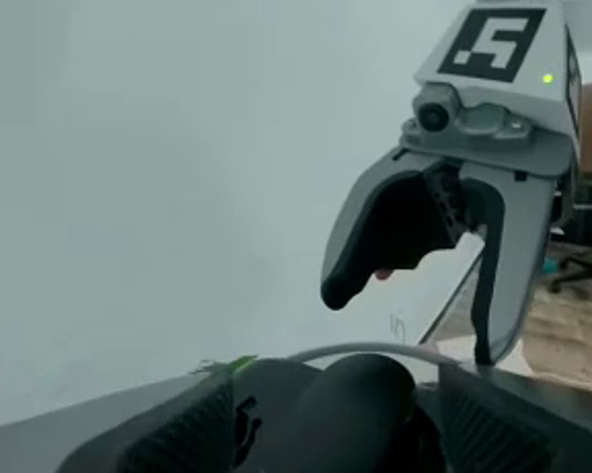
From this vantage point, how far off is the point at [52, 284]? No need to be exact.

40 centimeters

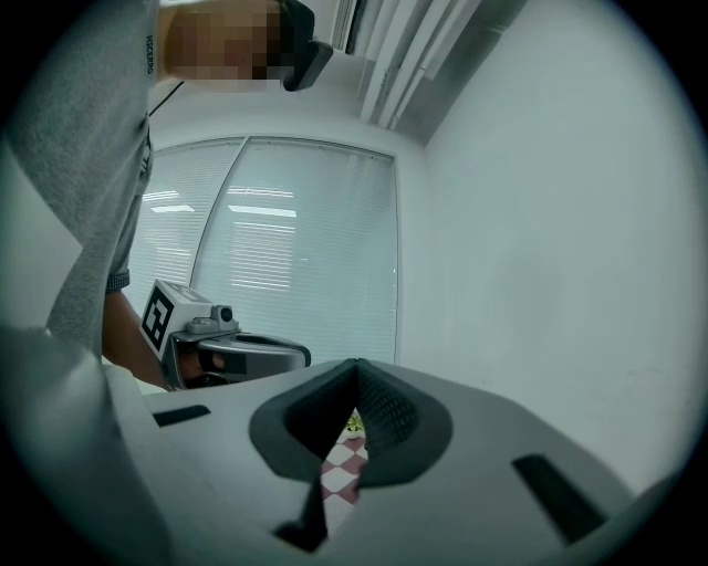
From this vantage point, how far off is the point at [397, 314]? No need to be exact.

82 centimeters

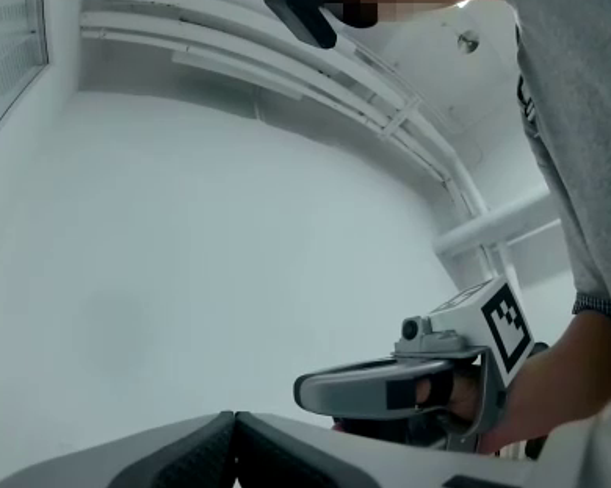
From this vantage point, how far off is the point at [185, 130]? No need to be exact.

106 centimeters

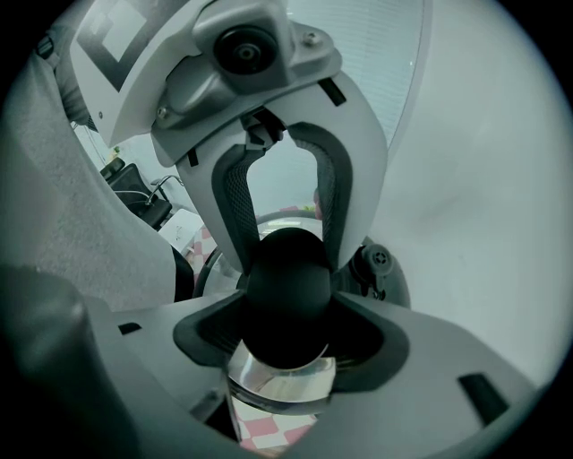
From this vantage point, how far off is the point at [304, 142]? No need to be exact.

7 centimeters

